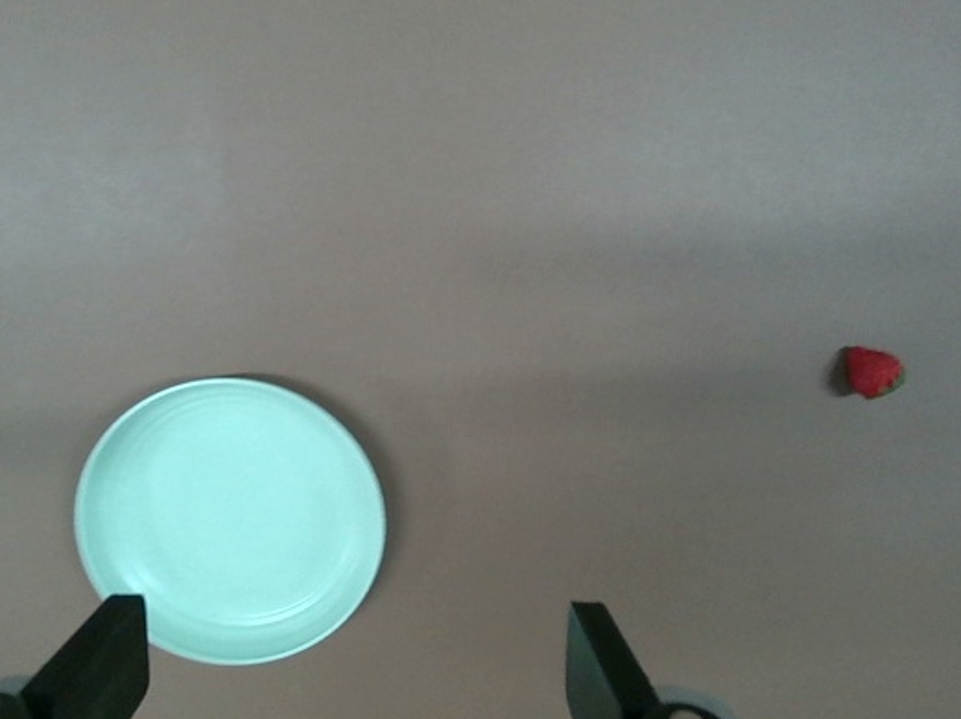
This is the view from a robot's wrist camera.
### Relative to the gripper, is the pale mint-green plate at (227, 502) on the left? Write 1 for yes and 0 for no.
1

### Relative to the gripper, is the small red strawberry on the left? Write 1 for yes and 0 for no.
0

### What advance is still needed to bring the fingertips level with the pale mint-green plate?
~12.4 in

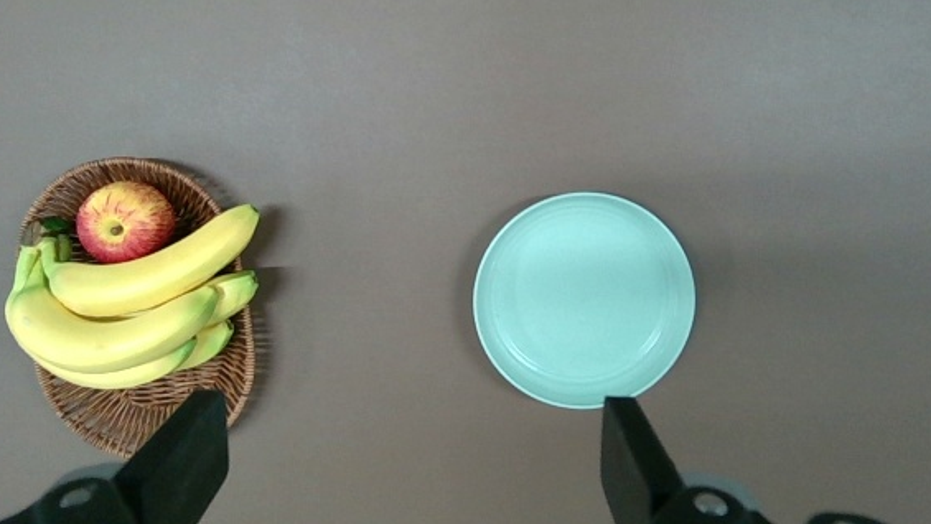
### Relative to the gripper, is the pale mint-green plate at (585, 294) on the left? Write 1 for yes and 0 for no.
0

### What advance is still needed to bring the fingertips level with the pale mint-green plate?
~16.7 in

